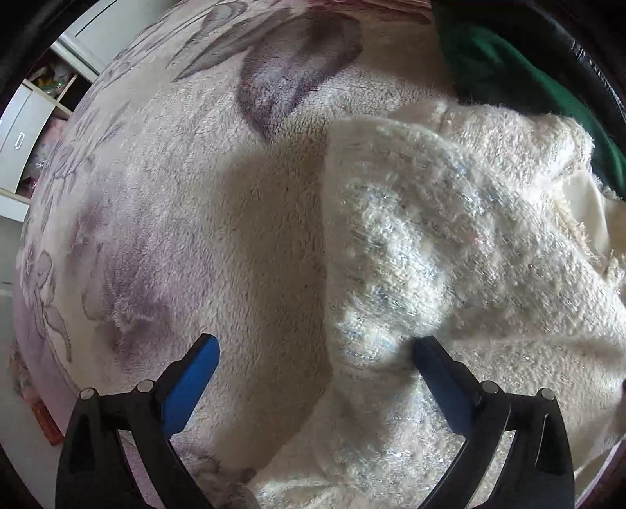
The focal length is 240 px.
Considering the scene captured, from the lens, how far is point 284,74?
0.143 metres

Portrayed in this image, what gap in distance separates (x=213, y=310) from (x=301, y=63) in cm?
19.8

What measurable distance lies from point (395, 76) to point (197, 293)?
0.213m

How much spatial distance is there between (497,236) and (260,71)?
20.7cm

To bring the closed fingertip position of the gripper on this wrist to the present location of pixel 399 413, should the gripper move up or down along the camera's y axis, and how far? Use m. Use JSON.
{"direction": "down", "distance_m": 0.034}

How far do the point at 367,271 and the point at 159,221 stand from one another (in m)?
0.143

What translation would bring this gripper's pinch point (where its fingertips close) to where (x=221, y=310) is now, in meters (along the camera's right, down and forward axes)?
(-0.053, -0.011, 0.001)

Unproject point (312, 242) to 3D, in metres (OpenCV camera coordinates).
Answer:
(-0.001, -0.014, 0.128)

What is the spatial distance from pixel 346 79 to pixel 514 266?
168 millimetres

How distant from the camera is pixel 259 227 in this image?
0.436 ft

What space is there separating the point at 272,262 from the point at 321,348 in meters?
0.053

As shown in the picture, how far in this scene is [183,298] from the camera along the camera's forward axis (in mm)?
135

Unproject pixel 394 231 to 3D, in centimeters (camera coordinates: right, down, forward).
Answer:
(3.4, -1.6, 9.8)

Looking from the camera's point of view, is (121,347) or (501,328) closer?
(501,328)

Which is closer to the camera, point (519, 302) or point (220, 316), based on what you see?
point (519, 302)

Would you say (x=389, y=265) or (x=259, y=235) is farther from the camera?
(x=259, y=235)

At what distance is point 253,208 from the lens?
0.441 feet

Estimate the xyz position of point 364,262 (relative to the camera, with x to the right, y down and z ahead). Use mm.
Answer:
(21, -2, 99)

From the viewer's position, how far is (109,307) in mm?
143

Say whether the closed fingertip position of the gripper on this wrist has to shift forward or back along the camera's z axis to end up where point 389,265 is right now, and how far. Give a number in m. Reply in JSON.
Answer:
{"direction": "back", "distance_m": 0.034}

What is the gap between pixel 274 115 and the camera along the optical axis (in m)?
0.139

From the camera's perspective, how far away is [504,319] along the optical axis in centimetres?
9.3

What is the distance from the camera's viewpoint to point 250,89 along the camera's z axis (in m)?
0.145

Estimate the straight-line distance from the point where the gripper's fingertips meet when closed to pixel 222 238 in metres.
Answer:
0.075

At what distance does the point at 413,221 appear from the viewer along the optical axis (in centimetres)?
10.1
